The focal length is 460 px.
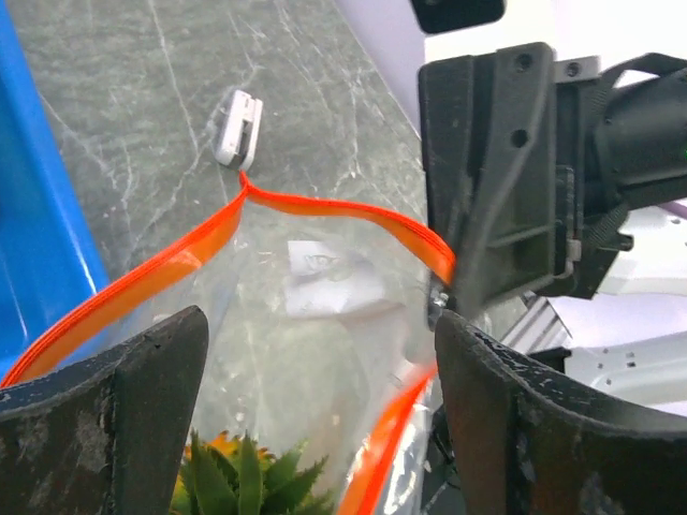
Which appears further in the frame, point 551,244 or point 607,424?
point 551,244

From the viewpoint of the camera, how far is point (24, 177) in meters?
0.317

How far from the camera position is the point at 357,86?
0.749m

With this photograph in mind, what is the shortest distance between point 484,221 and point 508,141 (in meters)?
0.039

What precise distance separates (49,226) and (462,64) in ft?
0.890

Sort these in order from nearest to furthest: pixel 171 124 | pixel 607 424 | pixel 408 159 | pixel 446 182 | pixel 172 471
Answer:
pixel 607 424
pixel 172 471
pixel 446 182
pixel 171 124
pixel 408 159

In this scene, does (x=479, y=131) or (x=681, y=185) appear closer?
(x=479, y=131)

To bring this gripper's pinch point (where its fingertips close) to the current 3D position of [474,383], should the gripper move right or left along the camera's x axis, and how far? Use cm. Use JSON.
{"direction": "right", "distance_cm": 3.7}

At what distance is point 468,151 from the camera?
190 mm

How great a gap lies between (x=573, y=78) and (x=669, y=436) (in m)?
0.189

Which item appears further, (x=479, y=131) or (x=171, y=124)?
(x=171, y=124)

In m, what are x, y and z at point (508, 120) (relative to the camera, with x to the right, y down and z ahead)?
(0.066, -0.055, 0.185)

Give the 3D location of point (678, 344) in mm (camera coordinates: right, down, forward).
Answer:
(302, 79, 415)

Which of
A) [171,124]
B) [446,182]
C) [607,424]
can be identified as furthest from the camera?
[171,124]

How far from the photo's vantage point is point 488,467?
9.5 cm

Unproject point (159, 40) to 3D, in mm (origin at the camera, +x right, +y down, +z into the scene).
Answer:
(-222, -262, 554)

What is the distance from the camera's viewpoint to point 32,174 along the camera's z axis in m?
0.300

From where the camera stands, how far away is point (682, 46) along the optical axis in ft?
1.853

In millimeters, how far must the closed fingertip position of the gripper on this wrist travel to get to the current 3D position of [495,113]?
110

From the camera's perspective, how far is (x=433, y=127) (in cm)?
20.0

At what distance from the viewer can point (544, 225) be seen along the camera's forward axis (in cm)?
20.0

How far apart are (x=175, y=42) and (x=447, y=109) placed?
0.490 meters

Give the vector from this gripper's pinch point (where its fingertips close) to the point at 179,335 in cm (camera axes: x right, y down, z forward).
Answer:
(-3.6, 0.2, -2.7)

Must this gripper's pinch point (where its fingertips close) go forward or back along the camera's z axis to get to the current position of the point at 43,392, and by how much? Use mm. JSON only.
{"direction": "back", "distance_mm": 71}

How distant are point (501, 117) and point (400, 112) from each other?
0.635 meters

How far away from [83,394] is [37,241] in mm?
314

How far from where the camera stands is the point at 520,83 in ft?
0.613
